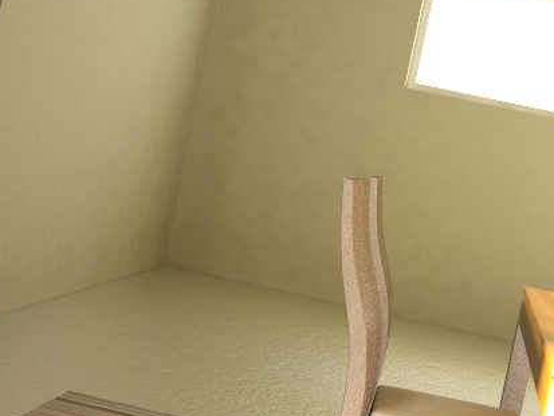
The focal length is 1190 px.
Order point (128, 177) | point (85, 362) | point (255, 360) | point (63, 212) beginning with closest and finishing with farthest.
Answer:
point (85, 362) → point (255, 360) → point (63, 212) → point (128, 177)

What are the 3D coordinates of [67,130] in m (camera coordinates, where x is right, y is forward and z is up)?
(-1.00, 5.88, 0.37)

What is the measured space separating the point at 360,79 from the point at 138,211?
1.78 metres

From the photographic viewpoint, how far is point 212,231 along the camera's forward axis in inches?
325

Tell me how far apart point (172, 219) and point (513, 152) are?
236 cm

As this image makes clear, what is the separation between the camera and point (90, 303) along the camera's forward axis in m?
6.28

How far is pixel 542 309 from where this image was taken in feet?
9.22

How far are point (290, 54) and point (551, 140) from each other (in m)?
1.86

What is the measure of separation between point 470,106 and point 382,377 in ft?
8.95

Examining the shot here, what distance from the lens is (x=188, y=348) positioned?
221 inches

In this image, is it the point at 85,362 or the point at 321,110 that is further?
the point at 321,110

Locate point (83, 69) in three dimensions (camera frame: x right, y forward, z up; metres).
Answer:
(-0.93, 5.91, 0.67)

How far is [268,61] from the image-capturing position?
815cm

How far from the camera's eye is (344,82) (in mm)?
8067

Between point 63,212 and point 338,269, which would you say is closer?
point 63,212

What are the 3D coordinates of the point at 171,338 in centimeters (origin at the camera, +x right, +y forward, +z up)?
(-50, 575, -62)

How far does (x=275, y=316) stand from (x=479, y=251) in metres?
1.66

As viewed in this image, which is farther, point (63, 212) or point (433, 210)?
point (433, 210)

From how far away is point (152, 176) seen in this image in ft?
24.7

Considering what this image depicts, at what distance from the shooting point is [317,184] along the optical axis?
26.6 ft

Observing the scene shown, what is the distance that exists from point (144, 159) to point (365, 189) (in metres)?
4.88

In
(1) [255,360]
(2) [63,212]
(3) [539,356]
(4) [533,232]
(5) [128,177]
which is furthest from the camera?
(4) [533,232]

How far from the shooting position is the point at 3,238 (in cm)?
538
